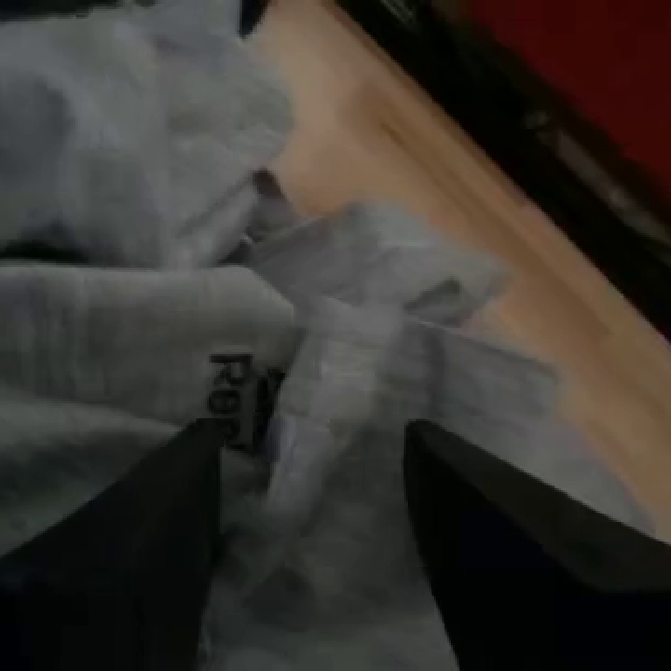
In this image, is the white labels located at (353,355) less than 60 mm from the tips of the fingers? yes
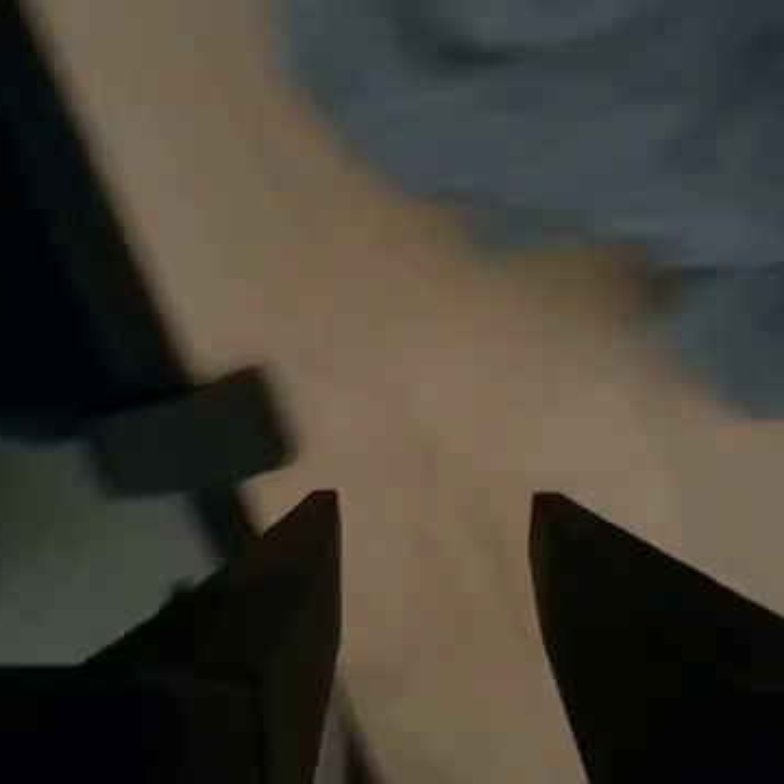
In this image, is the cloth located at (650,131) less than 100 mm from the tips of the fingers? yes
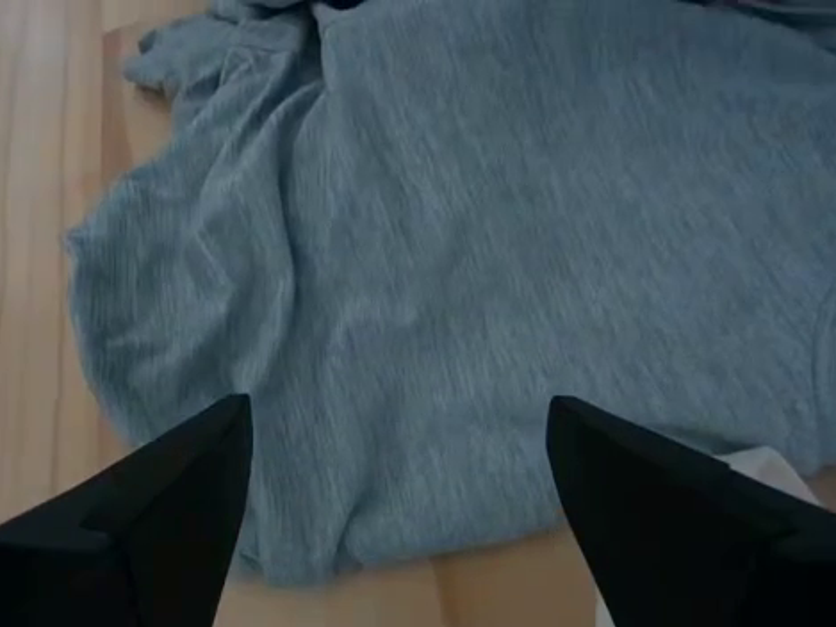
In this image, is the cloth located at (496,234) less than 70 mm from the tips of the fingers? no
